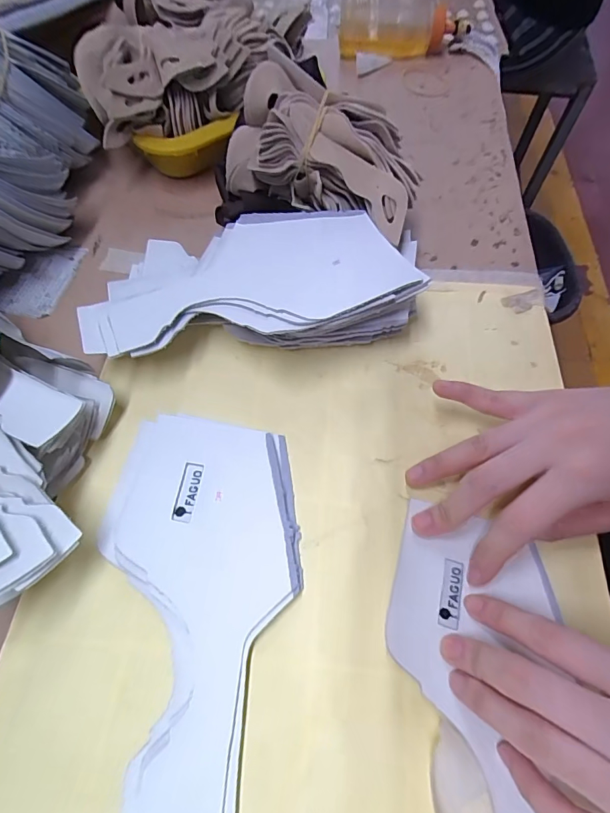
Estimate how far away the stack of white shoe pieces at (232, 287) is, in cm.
29.7
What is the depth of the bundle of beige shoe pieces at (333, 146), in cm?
31.3
